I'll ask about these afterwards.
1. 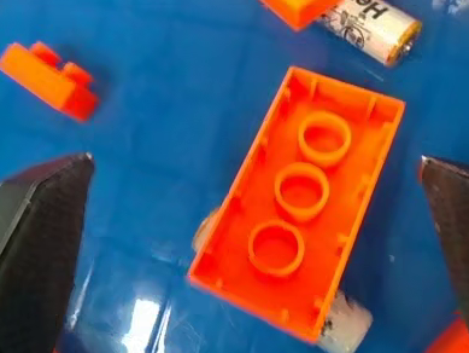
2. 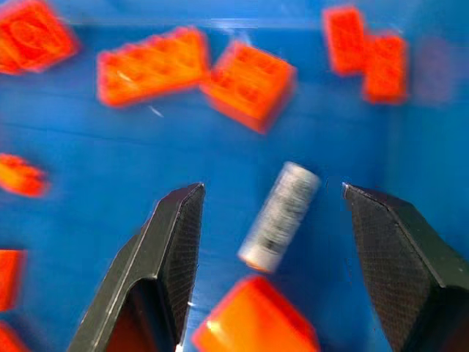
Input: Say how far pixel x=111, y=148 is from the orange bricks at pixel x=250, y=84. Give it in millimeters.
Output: 96 millimeters
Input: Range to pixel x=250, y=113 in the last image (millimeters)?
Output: 150 millimeters
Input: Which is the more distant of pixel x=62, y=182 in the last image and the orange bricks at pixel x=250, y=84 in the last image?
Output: pixel x=62, y=182 in the last image
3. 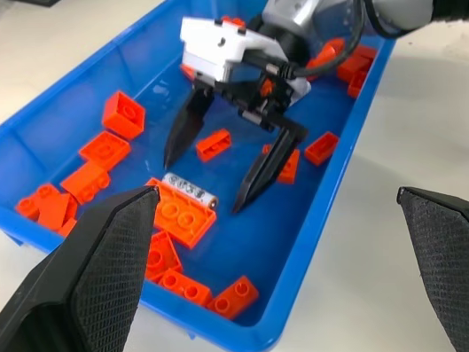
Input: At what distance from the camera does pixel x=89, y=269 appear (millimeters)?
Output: 63 millimeters
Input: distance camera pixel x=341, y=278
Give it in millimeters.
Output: 217 millimeters
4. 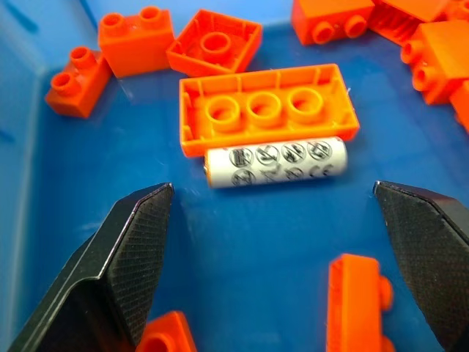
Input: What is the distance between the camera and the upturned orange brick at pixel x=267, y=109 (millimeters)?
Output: 113 millimeters
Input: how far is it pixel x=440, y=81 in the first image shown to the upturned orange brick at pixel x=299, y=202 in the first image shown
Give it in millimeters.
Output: 55 millimeters
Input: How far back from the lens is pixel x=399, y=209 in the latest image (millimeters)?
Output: 87 millimeters
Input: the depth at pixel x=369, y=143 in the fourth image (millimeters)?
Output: 118 millimeters
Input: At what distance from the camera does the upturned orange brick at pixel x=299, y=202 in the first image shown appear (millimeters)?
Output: 120 millimeters
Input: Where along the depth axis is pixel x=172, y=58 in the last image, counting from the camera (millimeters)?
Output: 124 millimeters
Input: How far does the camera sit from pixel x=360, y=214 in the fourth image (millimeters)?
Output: 101 millimeters
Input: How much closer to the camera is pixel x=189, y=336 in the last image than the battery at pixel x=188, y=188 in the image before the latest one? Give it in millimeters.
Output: 161 millimeters
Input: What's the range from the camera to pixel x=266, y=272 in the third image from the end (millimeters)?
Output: 138 millimeters
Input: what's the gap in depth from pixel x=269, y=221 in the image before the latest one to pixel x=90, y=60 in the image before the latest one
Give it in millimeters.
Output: 37 millimeters
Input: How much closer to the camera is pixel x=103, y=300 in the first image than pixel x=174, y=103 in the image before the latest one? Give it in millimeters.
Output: 178 millimeters
